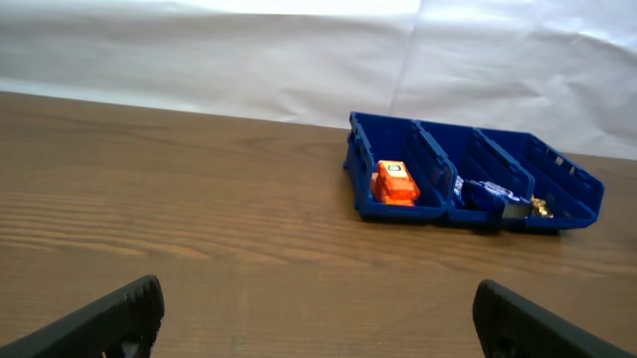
Projected onto the approach axis, the distance from the fingertips to the blue tray seen at x=514, y=169 comes to 11.8 in.
To center on the blue tray seen at x=514, y=169, the arm must translate right.
